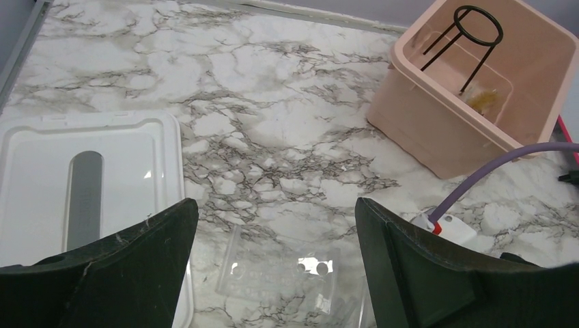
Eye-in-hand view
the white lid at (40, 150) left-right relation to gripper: Left
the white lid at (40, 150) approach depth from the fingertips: 16 centimetres
